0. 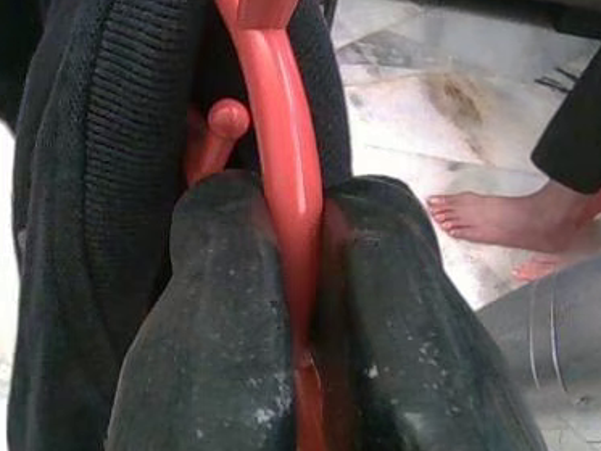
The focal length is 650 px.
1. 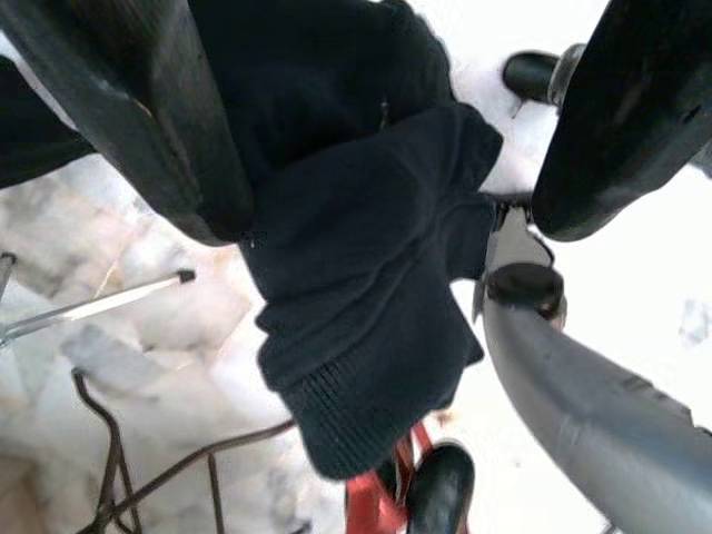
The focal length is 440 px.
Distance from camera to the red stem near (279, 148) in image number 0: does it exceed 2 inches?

Yes.

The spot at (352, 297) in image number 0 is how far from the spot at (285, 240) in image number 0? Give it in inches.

I get 0.7 inches.

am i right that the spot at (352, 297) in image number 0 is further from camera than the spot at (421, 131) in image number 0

No.

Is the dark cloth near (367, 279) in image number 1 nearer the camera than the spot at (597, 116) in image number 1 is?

No.

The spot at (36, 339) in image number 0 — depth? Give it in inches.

Looks like 5.2 inches.

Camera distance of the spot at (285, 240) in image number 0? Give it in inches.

Looks like 3.4 inches.

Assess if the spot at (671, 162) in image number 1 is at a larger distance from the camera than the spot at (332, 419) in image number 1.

No.

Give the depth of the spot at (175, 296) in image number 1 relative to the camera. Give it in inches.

The depth is 36.1 inches.

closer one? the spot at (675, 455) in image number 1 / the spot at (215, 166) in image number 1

The spot at (215, 166) in image number 1 is the nearer one.

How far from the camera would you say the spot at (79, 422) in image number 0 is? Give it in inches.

I'd say 5.6 inches.

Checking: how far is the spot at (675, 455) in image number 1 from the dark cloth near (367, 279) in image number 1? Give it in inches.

10.3 inches or so.

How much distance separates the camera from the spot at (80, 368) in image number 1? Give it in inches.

Estimated at 40.1 inches.

